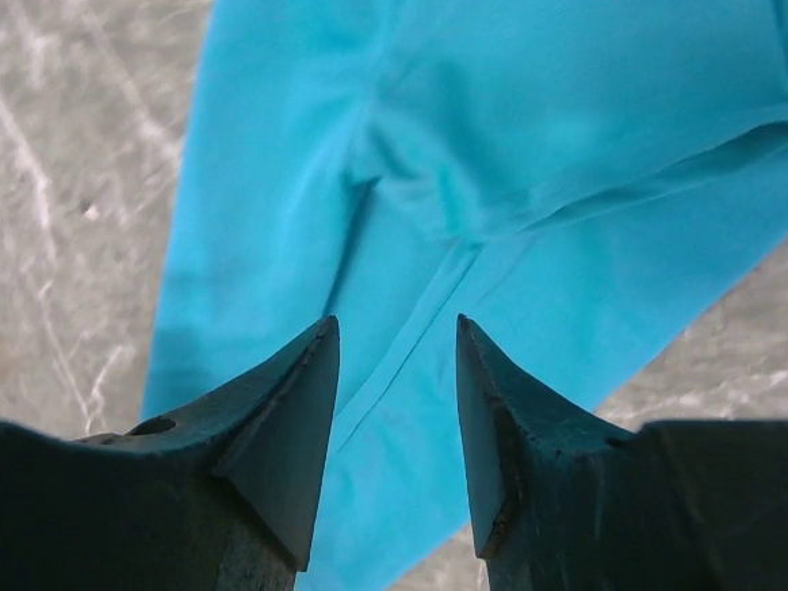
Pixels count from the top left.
Q: In which lateral direction, left or right, does the teal cloth seen at (555, 140) sit relative to the gripper?
A: right
Q: Would a 20 cm advance of the TCP along its approach vector fall short of the teal cloth seen at (555, 140)?
A: no
